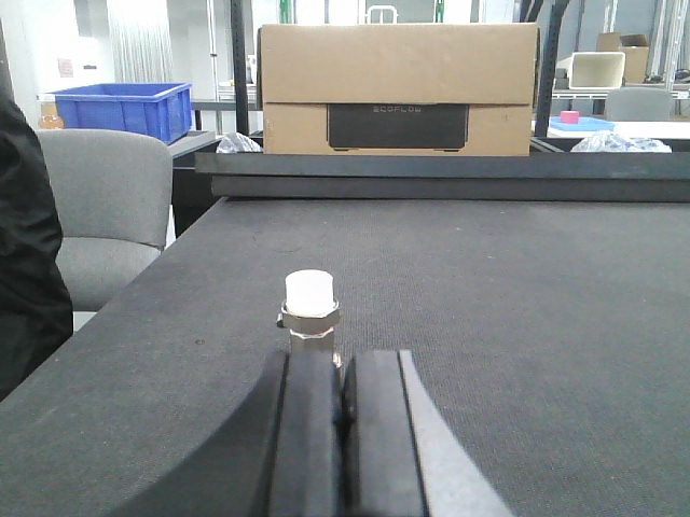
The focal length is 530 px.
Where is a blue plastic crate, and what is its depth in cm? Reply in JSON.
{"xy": [119, 108], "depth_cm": 136.3}
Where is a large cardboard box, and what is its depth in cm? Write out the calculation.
Pixel: (399, 65)
Opposite edges: (258, 89), (534, 89)
Size in pixels = 534 - 258 = 276 px
Actual size ≈ 45.2 cm
Distance from the camera = focal length * actual size / size in pixels = 530 * 45.2 / 276 = 86.8 cm
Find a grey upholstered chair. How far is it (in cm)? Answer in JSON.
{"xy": [102, 205], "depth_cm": 112.3}
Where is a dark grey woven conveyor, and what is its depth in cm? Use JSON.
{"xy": [518, 302], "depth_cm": 55.0}
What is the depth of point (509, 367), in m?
0.43
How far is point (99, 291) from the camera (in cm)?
116.5
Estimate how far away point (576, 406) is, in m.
0.38
